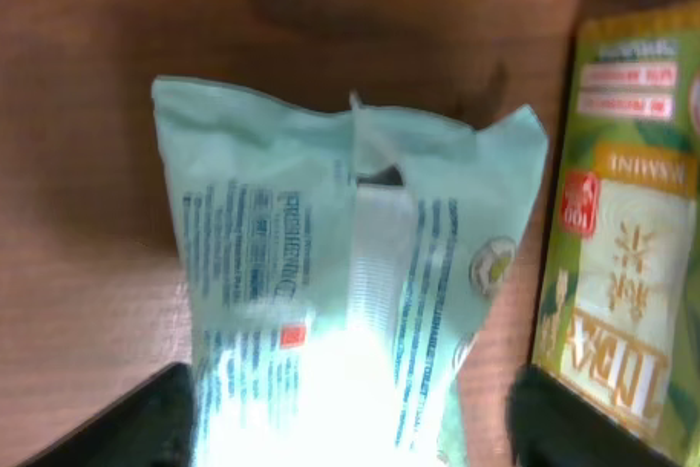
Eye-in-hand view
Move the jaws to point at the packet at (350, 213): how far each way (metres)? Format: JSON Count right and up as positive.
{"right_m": 0.001, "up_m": 0.033}
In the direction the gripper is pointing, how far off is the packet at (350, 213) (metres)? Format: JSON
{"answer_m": 0.010}
